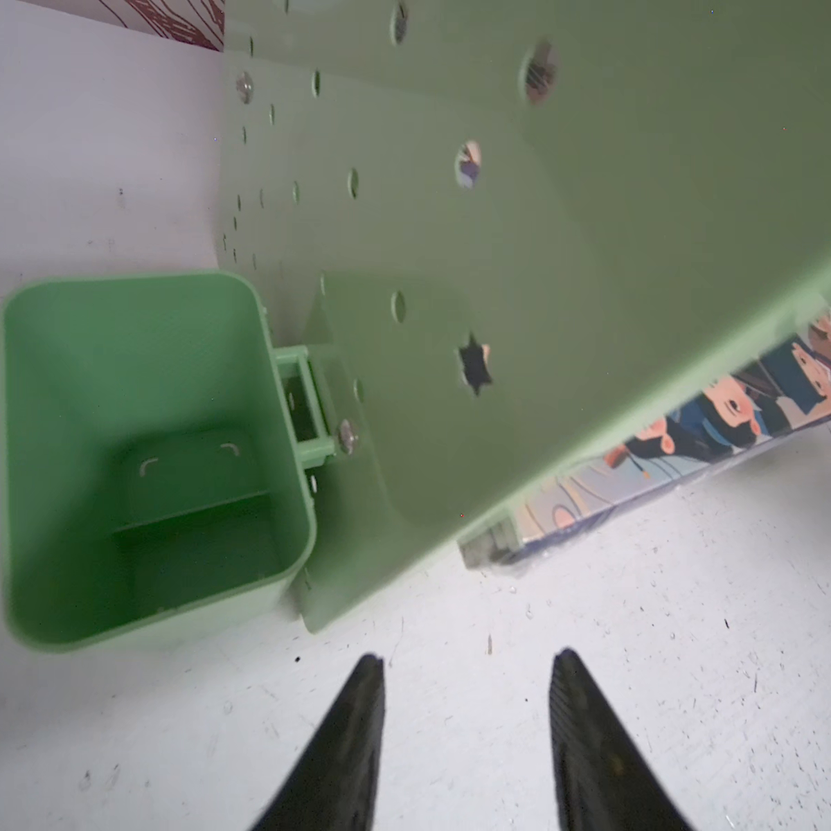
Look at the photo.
To reach the little green cup at 149,462, the hand has to go left.
Counting only the direction the gripper points, the little green cup at 149,462 is ahead of the jaw tips by 109 mm.
